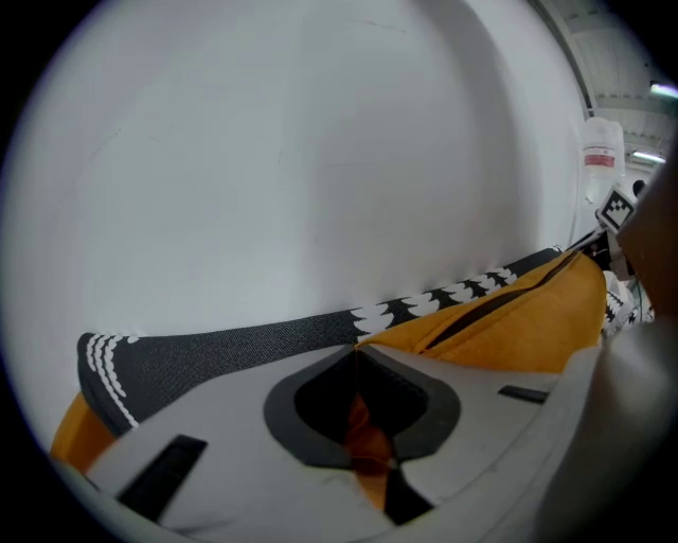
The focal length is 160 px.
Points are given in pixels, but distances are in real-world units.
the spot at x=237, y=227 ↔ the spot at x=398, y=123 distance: 0.201m
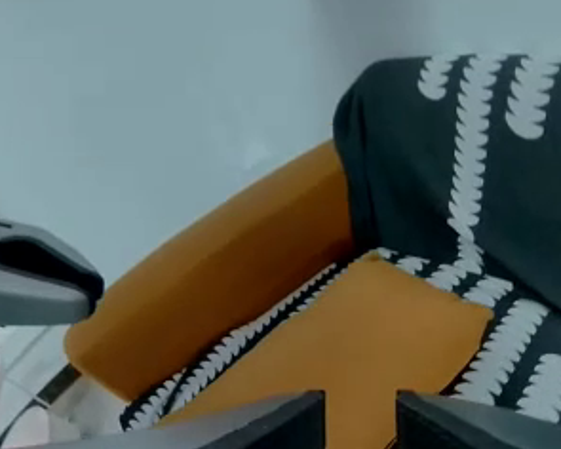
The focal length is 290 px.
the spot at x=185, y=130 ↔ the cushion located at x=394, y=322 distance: 1.046m
